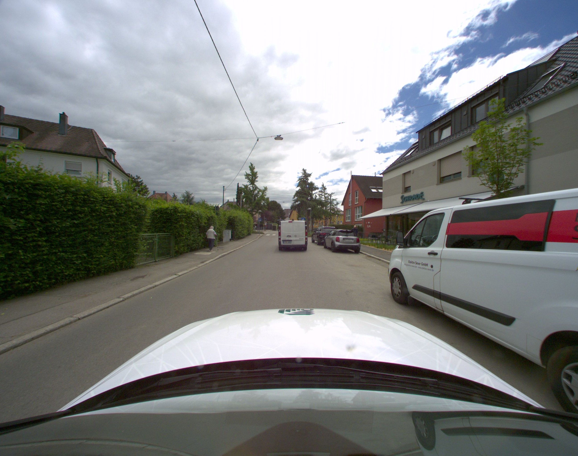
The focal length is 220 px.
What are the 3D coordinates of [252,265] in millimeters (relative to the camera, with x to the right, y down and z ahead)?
(-1614, 1526, 8656)

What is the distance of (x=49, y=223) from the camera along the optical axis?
4.79m

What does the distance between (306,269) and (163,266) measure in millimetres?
5565

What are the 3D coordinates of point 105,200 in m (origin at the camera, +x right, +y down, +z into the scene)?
(-5.26, -0.72, 6.08)

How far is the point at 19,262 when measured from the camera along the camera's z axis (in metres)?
4.36

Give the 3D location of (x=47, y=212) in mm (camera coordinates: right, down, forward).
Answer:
(-5428, -308, 4773)

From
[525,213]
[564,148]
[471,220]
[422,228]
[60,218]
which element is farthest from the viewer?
[564,148]

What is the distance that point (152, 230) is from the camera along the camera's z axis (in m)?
10.3

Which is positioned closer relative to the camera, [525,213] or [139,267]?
[525,213]

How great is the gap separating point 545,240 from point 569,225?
0.67 ft

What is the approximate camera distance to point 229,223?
74.2 feet

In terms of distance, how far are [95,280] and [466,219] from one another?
27.8 ft

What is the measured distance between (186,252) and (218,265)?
3794mm

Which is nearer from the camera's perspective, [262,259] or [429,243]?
[429,243]

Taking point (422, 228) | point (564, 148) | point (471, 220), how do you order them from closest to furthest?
point (471, 220) < point (422, 228) < point (564, 148)

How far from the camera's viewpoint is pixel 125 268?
7.42 metres

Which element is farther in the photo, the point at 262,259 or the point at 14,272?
the point at 262,259

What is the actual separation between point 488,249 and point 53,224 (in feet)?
26.3

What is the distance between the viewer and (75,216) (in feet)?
17.6

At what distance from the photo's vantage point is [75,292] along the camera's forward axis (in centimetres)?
488

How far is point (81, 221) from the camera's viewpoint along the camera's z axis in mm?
5408

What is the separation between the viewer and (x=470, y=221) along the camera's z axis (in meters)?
2.90

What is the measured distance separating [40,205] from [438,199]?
1838cm
